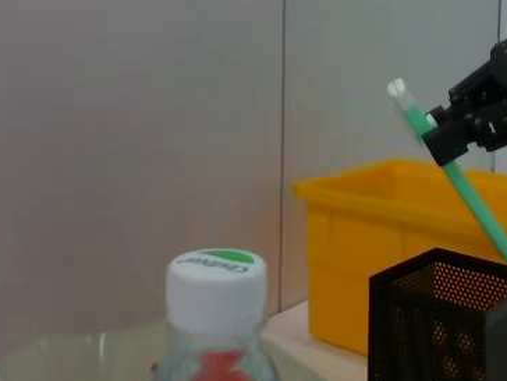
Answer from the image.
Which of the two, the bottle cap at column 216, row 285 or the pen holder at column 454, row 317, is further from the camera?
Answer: pen holder
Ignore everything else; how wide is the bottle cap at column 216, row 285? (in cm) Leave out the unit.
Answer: 3.0
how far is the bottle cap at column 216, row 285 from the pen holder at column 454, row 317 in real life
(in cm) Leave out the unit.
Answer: 20.9
